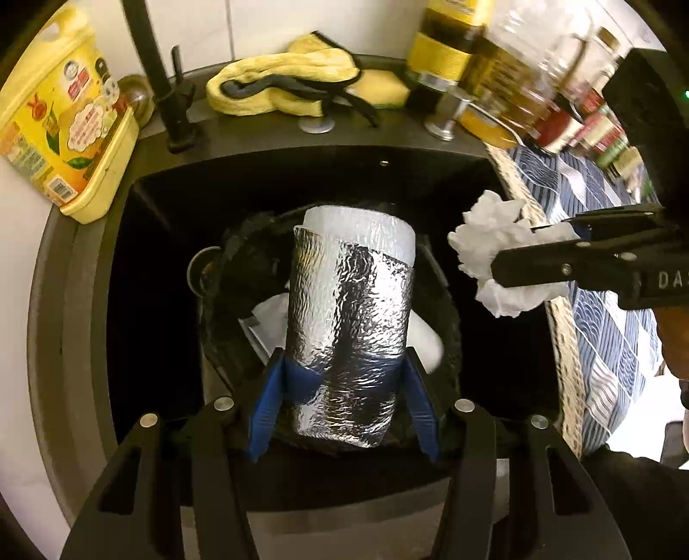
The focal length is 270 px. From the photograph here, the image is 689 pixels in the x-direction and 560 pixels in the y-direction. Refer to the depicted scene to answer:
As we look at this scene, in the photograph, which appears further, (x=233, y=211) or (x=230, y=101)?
(x=233, y=211)

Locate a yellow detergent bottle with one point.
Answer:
(60, 125)

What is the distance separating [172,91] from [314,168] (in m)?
0.166

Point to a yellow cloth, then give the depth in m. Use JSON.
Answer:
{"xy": [284, 82], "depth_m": 0.203}

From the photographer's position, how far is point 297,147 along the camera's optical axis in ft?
0.732

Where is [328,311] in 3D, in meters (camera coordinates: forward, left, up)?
(0.090, 0.006, -0.008)

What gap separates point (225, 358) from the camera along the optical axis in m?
0.218

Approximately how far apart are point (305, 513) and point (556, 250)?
0.708 feet

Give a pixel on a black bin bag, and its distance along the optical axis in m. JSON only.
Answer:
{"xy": [224, 310], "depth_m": 0.240}

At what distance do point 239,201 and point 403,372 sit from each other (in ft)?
0.838

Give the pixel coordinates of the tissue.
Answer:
[487, 241]

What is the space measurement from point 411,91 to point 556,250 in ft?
0.860

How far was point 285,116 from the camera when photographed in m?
0.233

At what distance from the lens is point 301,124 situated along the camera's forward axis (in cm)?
23.1

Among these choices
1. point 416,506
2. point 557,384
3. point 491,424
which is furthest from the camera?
point 557,384

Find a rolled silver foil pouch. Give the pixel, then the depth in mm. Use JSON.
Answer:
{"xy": [349, 328], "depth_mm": 90}

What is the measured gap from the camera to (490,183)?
0.259 metres

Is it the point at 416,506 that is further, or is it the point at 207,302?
the point at 207,302

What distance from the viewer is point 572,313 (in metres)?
0.208

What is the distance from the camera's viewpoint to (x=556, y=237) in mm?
114

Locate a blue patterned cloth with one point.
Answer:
(609, 366)

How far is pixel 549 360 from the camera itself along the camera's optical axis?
19.6 centimetres

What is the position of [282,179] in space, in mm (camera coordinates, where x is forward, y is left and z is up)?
(254, 66, 112)
